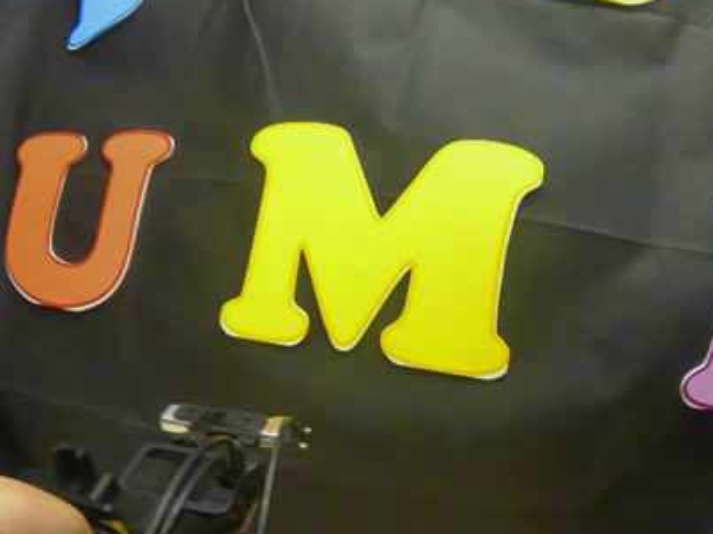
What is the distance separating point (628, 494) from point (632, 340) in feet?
0.777

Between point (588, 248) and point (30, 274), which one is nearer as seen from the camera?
point (588, 248)

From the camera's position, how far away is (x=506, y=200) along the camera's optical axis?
2.180 feet

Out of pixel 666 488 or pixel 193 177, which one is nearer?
pixel 666 488

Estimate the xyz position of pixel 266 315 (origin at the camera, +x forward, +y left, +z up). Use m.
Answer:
(0.717, 0.116, -0.067)

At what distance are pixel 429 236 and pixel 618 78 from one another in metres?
0.354

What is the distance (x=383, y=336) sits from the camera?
685 mm

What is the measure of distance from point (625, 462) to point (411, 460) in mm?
280

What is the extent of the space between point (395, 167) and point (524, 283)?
0.754ft

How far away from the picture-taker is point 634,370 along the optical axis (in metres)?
0.617

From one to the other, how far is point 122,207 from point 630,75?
717mm

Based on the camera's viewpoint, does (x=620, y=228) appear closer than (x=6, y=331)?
Yes

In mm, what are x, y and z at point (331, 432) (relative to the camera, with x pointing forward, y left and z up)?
(693, 36, -236)

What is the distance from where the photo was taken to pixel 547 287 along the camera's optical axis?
2.126 feet

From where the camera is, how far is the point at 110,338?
2.482ft

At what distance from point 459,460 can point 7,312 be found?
745 mm

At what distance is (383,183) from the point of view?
699 millimetres

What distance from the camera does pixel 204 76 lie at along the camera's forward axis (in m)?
0.764

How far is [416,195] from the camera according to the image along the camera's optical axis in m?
0.687

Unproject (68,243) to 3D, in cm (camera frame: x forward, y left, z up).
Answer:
(77.0, 43.5, 6.2)

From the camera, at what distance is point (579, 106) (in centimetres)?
66.4
